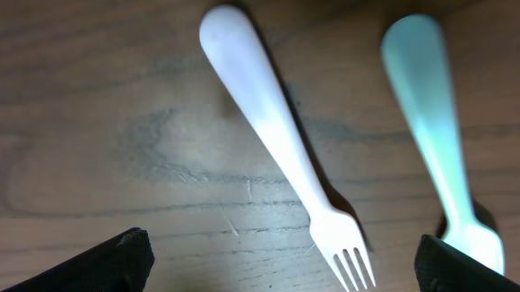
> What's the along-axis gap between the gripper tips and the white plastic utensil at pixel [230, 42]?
5.1 centimetres
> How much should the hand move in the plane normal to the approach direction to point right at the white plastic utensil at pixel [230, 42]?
Left by 1.9 centimetres, up by 6.2 centimetres
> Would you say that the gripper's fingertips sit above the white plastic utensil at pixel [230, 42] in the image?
Nope
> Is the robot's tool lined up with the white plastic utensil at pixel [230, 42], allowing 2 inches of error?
Nope
